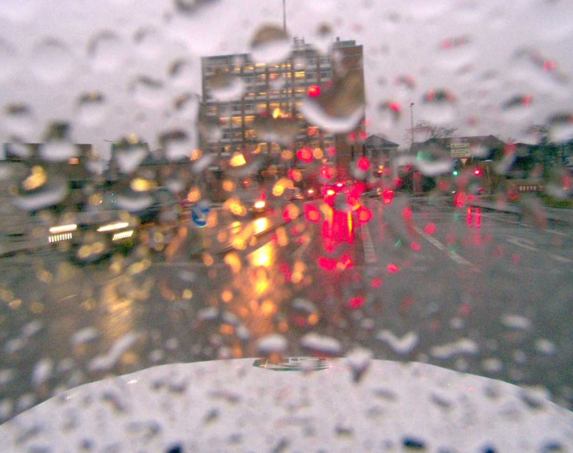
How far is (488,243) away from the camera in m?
40.5

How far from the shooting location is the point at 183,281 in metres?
10.4

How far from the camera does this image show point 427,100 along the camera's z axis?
40.8 metres

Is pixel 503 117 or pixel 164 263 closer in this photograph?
pixel 164 263

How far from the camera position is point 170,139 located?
10.2 m

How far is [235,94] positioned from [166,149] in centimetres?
203

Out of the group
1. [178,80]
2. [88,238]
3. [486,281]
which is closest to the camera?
[486,281]

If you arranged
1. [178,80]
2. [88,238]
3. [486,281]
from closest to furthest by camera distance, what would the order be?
[486,281], [178,80], [88,238]

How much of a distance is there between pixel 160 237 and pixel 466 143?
120 ft

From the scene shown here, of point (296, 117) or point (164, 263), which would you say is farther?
point (296, 117)

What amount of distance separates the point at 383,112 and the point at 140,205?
1799 inches

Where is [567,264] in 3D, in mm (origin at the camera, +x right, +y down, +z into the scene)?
(5319, 692, 8705)

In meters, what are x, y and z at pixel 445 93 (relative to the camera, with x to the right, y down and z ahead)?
(14.38, -11.96, 40.21)

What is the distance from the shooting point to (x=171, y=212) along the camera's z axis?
34.1 ft

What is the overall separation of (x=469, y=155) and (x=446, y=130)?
3.06 meters

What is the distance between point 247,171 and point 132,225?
10.3 ft

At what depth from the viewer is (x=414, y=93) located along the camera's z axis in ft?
134

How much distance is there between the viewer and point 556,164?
67869 mm

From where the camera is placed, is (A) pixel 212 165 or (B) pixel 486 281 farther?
(A) pixel 212 165

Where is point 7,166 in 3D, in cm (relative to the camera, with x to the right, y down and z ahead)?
(-1061, -225, 1684)

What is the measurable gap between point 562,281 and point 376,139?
43834 mm

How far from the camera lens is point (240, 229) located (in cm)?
1060

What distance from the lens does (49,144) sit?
5054 cm
